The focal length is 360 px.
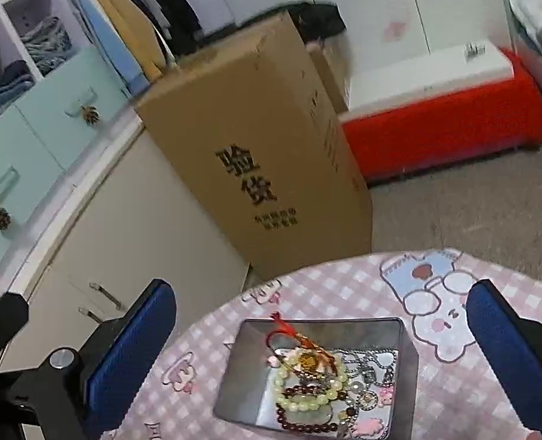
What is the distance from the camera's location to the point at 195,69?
91.3 cm

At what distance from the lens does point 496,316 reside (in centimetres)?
8.1

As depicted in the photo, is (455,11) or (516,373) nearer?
(516,373)

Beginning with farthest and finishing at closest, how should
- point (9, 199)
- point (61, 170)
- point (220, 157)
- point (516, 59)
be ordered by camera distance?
point (516, 59), point (220, 157), point (61, 170), point (9, 199)

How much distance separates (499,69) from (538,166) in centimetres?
41.6

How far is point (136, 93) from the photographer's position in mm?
1059

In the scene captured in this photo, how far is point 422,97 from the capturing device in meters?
1.140

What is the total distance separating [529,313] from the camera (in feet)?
0.783

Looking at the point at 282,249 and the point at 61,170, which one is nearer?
the point at 61,170

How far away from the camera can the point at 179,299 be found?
104.2 cm

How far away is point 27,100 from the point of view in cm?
75.9

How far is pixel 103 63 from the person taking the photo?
98.8 cm

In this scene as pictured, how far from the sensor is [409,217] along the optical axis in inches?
50.75

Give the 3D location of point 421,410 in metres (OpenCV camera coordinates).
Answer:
(0.113, 0.156, 0.244)

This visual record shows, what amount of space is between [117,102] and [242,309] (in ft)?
2.956

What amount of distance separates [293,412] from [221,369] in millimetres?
105

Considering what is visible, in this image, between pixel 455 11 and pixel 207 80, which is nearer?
pixel 207 80

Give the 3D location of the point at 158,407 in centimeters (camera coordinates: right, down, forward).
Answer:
(-13.5, 21.8, 36.8)

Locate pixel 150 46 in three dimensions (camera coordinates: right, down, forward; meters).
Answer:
(-0.415, -0.555, 1.056)

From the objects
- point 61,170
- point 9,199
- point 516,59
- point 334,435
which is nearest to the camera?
point 334,435

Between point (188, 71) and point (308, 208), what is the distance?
1.769 ft

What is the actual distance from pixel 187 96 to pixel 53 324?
0.638 meters

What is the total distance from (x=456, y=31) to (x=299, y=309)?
1.377 meters
